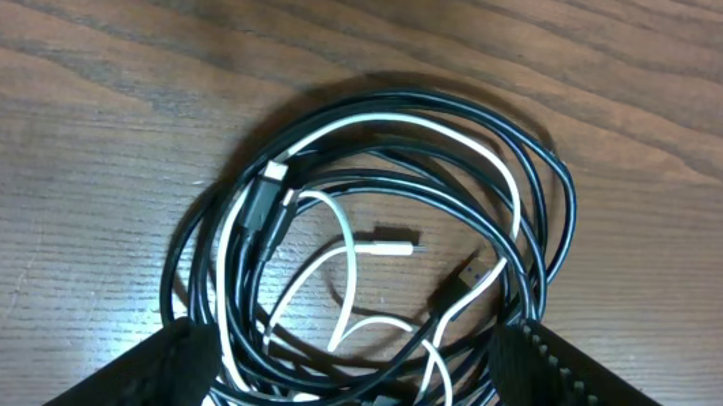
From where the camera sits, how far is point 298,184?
16.7 cm

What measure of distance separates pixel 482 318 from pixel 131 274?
0.535ft

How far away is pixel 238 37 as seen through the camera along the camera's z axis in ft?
0.53

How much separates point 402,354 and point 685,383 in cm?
20.6

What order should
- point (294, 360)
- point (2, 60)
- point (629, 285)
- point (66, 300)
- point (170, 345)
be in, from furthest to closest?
point (629, 285)
point (294, 360)
point (66, 300)
point (2, 60)
point (170, 345)

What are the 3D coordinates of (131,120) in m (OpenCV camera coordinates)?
(-0.084, -0.030, 0.158)

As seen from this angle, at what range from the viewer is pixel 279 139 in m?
0.17

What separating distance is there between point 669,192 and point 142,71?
0.26 m

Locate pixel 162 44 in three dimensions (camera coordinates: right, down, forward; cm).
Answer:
(-7.1, -5.7, 15.4)

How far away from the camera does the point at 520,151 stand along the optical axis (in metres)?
0.20

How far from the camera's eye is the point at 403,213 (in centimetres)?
19.8

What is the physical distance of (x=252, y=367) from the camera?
18.3 centimetres

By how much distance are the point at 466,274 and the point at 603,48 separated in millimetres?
123

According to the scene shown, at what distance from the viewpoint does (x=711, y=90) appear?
0.738 feet

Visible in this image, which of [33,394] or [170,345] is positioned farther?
[33,394]

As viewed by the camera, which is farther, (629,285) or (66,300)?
(629,285)

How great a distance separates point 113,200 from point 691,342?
326mm

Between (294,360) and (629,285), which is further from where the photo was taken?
(629,285)

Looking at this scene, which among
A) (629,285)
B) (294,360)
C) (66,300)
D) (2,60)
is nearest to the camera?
(2,60)

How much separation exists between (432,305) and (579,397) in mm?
147

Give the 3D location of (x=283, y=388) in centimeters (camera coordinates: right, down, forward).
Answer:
(-3.4, 8.1, 19.5)

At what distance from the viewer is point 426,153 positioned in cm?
18.6

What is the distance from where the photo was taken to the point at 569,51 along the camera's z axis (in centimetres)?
19.7
